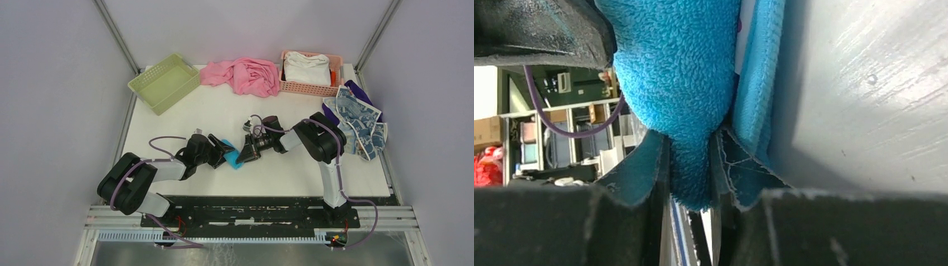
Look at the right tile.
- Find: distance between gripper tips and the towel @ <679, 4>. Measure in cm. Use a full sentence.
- The gap between the jaw tips and the towel @ <679, 4> is about 6.2 cm.
